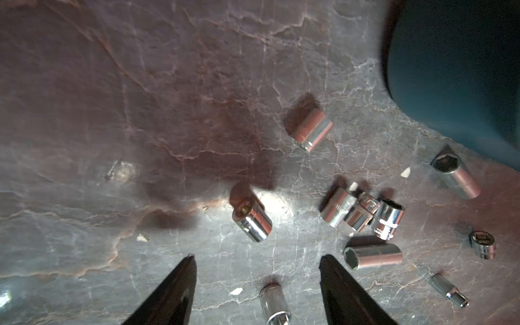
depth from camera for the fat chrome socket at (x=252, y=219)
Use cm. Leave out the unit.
10.3
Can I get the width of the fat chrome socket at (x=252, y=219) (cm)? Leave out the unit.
1.5
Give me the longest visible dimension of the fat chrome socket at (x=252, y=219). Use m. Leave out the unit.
0.024
